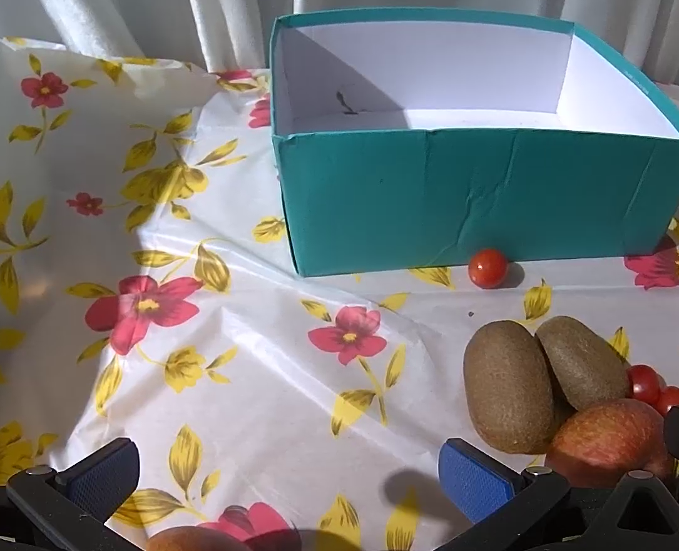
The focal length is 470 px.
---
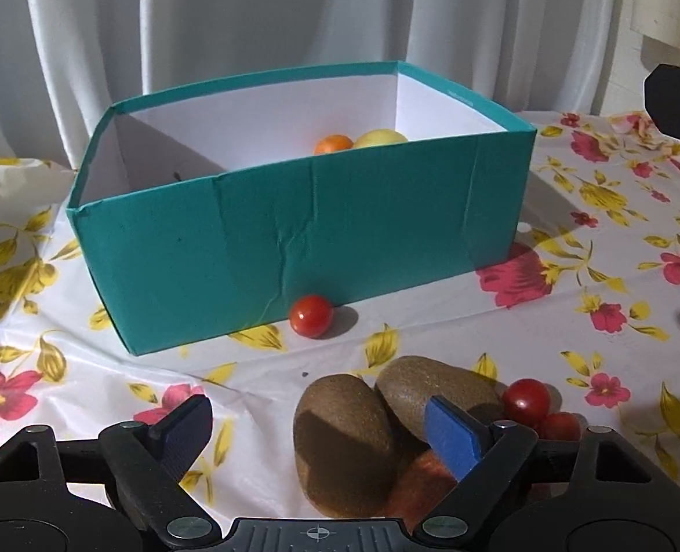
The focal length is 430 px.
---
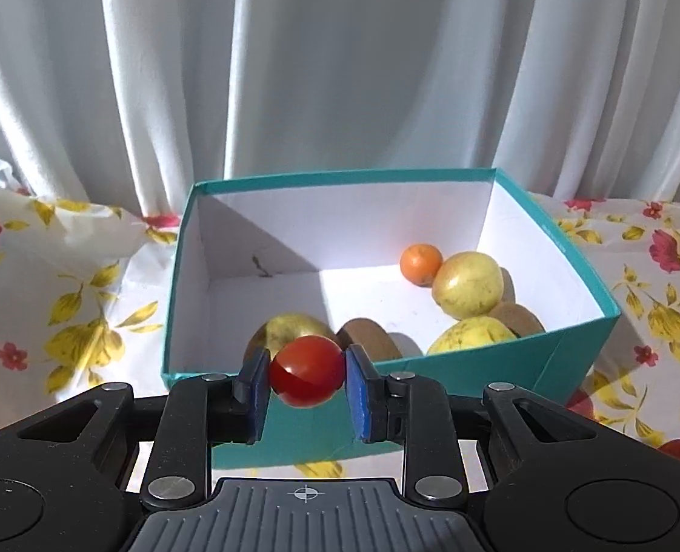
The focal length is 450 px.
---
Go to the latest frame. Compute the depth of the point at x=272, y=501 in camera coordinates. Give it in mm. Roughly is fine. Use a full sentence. The estimated depth of the point at x=272, y=501 from the camera is 61 mm.
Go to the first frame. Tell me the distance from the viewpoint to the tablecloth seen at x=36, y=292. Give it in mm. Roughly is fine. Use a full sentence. Relative to the camera, the tablecloth seen at x=36, y=292 sits at a depth of 302 mm.
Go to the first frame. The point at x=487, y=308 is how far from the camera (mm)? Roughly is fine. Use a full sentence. From where the picture was taken, the point at x=487, y=308 is about 287 mm away.
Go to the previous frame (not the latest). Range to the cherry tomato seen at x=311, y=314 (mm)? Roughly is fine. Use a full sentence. The cherry tomato seen at x=311, y=314 has a depth from the camera of 252 mm.
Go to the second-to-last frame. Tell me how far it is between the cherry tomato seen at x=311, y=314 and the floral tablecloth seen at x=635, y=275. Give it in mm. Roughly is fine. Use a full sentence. The distance of the cherry tomato seen at x=311, y=314 from the floral tablecloth seen at x=635, y=275 is about 280 mm.
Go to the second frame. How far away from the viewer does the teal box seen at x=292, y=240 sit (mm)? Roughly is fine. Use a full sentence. The range from the camera to the teal box seen at x=292, y=240 is 235 mm.
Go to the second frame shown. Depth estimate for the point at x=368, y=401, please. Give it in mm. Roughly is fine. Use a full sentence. From the lens, the point at x=368, y=401 is about 188 mm away.
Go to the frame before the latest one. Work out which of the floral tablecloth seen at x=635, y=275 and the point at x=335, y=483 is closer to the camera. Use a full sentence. Weighing the floral tablecloth seen at x=635, y=275 against the point at x=335, y=483 for camera distance, the nearer is the point at x=335, y=483.
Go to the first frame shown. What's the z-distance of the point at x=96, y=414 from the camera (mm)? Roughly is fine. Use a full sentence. Along the camera's viewing axis, the point at x=96, y=414 is 243 mm out.
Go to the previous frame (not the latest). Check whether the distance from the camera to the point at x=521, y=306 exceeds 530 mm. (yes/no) No.
